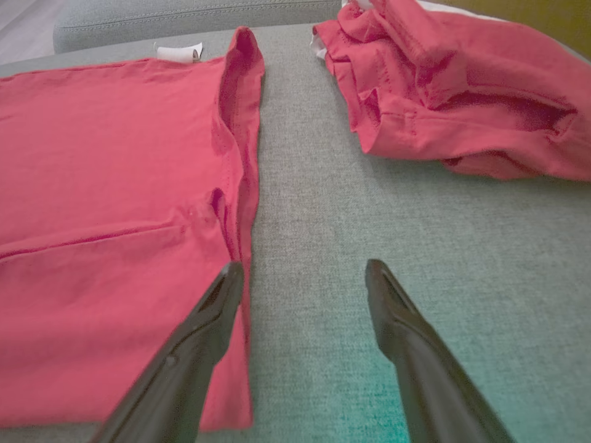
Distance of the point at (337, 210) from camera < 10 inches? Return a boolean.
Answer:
true
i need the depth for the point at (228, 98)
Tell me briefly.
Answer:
Around 7.6 inches.
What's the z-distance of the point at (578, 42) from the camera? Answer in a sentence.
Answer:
That's 16.5 inches.
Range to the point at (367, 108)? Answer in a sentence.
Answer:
It's roughly 6.7 inches from the lens.
